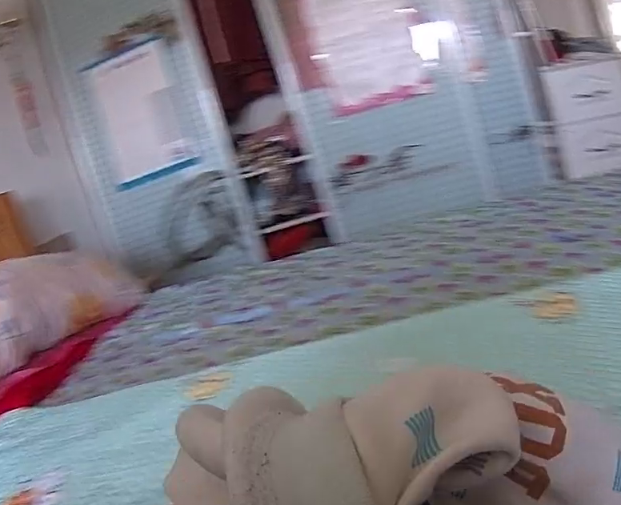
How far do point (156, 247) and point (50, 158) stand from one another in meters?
0.650

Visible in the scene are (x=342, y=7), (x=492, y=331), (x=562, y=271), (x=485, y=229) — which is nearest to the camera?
(x=492, y=331)

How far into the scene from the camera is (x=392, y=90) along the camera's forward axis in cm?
237.1

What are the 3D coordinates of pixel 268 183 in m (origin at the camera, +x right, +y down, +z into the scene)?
(-0.187, -0.306, 2.637)

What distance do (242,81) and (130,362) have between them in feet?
5.419

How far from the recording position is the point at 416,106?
237.1cm

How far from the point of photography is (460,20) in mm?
2261

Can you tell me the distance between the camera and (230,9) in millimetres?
2417

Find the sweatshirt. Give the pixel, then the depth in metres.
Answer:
(356,454), 0.108 metres

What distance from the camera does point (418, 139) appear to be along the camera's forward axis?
240.2 cm

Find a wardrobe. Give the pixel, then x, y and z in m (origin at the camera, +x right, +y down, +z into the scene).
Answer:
(274, 46), at (-0.157, -0.862, 2.396)

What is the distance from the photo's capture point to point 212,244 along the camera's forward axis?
2.672 m

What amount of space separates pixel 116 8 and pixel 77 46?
0.829 ft

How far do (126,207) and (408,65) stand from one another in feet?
4.573

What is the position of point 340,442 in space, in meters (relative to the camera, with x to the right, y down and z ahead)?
(0.006, 0.036, 0.110)

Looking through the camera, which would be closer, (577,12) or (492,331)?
(492,331)

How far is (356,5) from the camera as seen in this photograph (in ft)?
7.546

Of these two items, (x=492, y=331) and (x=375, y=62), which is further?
(x=375, y=62)

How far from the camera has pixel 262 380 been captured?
915 mm
